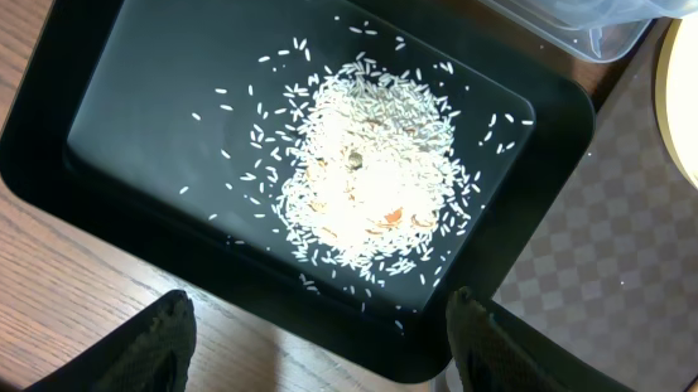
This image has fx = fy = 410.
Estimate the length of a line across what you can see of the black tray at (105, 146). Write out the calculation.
True span ≈ 27.6 cm
Edges: (52, 12), (522, 246)
Span in the image = √((522 - 52)² + (246 - 12)²) = 525 px
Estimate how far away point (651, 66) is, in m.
0.235
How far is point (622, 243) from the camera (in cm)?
25.4
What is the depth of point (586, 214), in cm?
25.1
